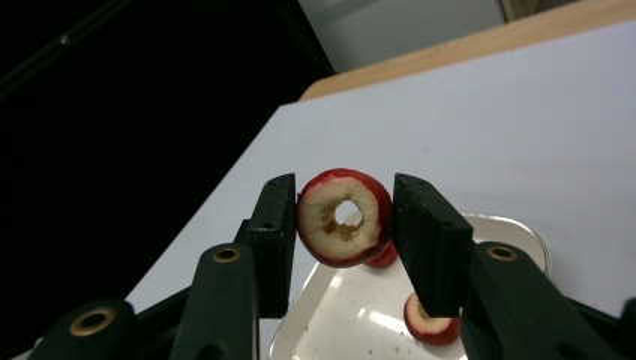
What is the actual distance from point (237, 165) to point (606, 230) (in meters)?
0.489

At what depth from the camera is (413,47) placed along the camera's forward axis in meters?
1.483

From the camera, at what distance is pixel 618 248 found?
16.6 cm

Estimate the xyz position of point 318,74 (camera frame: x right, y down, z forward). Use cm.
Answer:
(0.6, -48.0, 148.5)

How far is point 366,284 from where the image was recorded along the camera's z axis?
0.785 feet

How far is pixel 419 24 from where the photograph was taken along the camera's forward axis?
140.3cm

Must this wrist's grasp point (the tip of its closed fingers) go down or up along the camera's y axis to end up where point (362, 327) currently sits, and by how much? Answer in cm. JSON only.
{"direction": "down", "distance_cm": 9.3}

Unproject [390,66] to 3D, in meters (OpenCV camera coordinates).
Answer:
(0.111, -0.171, 0.494)

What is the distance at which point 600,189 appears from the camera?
7.46 inches

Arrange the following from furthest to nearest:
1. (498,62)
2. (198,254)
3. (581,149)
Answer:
(198,254) → (498,62) → (581,149)

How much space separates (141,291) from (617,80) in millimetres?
561

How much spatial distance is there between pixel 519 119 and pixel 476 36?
0.668ft

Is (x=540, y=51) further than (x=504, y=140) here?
Yes

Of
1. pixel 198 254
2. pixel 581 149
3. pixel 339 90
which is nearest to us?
pixel 581 149

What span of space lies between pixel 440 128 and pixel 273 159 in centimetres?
25.7

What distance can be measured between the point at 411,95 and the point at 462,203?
181mm

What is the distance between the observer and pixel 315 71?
1477 mm

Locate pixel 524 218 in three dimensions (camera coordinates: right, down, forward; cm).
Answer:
(13.1, 2.4, 20.5)

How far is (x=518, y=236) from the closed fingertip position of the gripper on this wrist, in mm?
133

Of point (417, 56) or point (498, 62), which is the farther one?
point (417, 56)

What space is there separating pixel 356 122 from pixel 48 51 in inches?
39.20

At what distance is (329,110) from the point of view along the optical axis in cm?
48.7

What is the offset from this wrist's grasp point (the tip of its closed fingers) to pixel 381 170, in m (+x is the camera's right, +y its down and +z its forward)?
(0.055, -0.016, 0.209)

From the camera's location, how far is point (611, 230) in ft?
0.568

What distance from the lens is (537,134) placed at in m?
0.240

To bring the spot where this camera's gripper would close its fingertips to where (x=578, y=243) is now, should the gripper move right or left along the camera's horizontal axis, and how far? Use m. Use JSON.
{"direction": "right", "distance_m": 0.135}

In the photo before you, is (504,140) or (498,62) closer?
(504,140)
